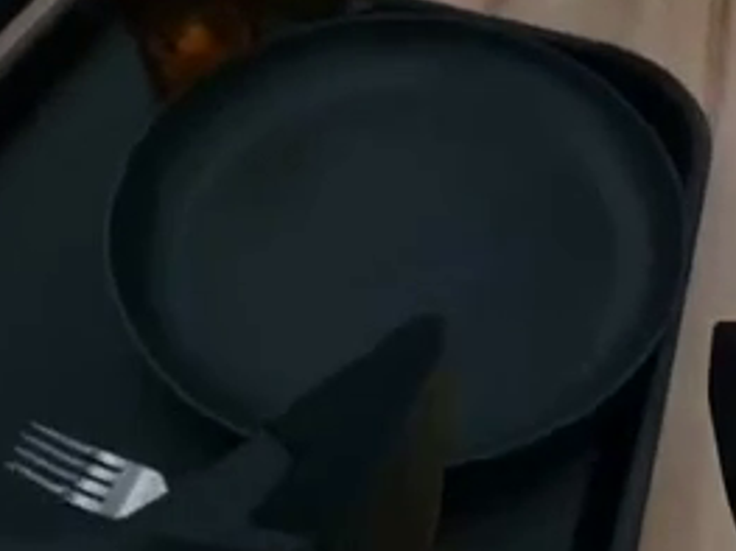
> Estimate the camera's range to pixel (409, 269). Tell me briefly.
The depth at pixel (409, 269) is 42.3 centimetres.
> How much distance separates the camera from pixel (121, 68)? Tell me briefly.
The camera sees pixel (121, 68) at a depth of 51.7 centimetres.
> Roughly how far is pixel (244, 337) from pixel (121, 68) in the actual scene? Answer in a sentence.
Pixel (121, 68) lies at a distance from pixel (244, 337) of about 19.6 centimetres.
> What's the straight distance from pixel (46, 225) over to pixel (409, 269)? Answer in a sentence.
In the real scene, pixel (46, 225) and pixel (409, 269) are separated by 17.3 centimetres, point to point.
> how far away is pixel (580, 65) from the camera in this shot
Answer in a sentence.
Relative to the camera, pixel (580, 65) sits at a depth of 45.2 centimetres.
